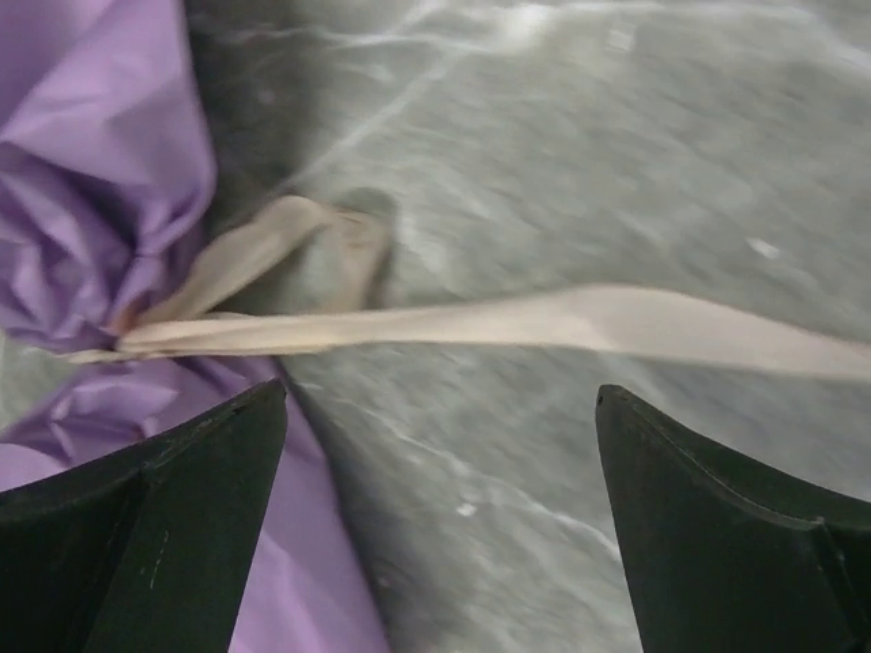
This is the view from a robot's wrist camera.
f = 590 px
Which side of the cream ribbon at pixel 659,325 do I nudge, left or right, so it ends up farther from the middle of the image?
left
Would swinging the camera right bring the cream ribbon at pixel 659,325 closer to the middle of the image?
yes
